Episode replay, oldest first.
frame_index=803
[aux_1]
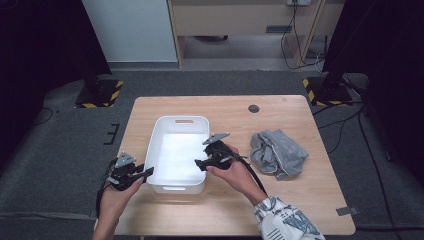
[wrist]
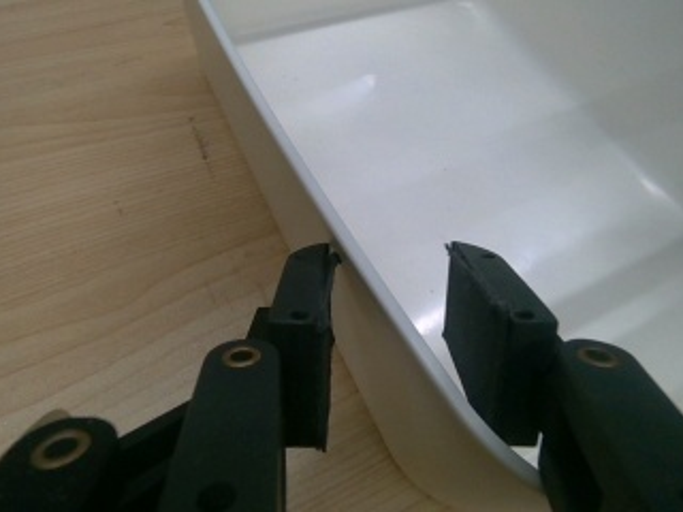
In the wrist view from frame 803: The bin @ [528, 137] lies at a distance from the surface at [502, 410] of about 20.4 cm.
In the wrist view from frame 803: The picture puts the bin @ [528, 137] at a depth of 24.6 cm.
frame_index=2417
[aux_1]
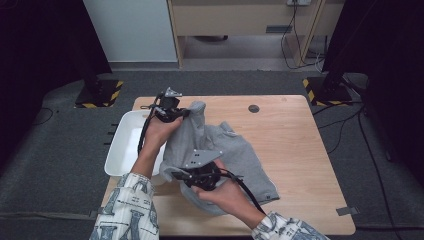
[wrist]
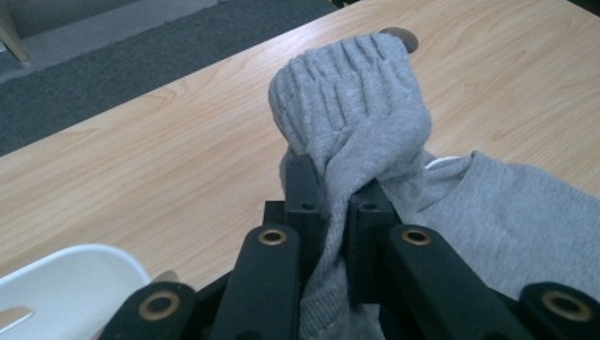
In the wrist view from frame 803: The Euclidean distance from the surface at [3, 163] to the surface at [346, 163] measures 15.6 cm.
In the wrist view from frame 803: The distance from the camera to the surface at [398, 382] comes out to 9.5 cm.
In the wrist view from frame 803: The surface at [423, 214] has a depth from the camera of 21.2 cm.
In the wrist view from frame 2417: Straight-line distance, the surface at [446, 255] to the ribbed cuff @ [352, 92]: 8.4 cm.
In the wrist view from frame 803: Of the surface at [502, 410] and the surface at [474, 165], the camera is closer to the surface at [502, 410].
